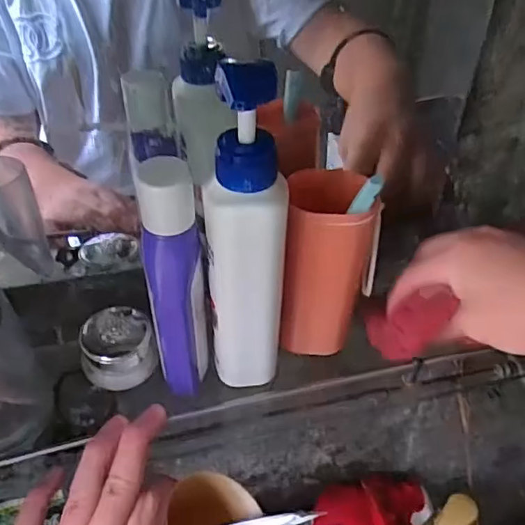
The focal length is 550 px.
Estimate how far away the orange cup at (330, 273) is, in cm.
41.0
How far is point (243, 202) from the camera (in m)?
0.324
